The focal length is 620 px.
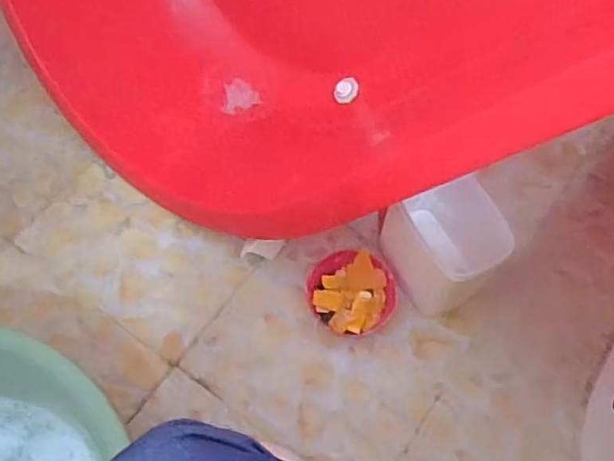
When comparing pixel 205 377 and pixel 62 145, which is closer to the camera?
pixel 205 377

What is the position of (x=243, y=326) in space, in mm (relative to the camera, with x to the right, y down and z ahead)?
(-85, 129, 830)

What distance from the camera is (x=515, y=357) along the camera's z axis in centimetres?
81.7

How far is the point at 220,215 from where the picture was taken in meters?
0.874

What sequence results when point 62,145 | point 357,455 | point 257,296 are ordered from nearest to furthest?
point 357,455 → point 257,296 → point 62,145

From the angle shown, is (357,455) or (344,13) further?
(344,13)

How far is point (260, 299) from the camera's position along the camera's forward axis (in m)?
0.843

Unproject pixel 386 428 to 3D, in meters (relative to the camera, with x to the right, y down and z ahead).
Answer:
(0.101, 0.249, 0.774)

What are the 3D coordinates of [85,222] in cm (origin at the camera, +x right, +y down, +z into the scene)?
(-31.3, -1.1, 87.8)

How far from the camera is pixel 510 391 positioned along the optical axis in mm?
798

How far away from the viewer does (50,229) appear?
871 millimetres

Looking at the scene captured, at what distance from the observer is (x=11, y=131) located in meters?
0.935

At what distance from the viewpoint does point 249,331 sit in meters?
0.826

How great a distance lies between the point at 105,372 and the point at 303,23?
588 millimetres

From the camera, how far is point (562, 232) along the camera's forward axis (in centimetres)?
90.9

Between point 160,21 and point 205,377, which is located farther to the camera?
point 160,21

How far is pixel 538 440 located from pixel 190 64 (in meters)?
0.754

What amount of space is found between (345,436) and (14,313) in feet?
1.525

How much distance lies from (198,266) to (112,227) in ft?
0.445

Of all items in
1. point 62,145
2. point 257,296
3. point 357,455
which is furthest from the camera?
point 62,145

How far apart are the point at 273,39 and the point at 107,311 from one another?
493mm

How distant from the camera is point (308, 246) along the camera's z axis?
2.914ft

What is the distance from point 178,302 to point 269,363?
0.153 meters
